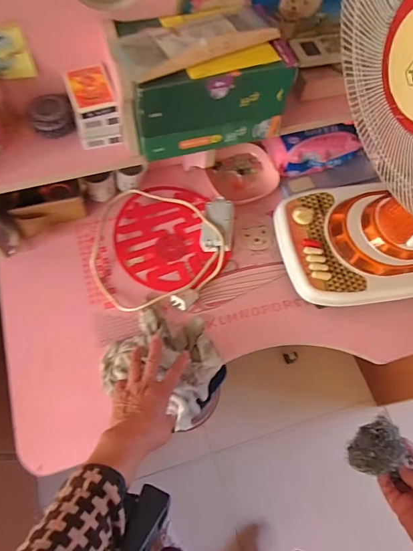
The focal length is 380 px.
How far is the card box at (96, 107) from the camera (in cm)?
55.9
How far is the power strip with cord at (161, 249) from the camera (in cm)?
68.3
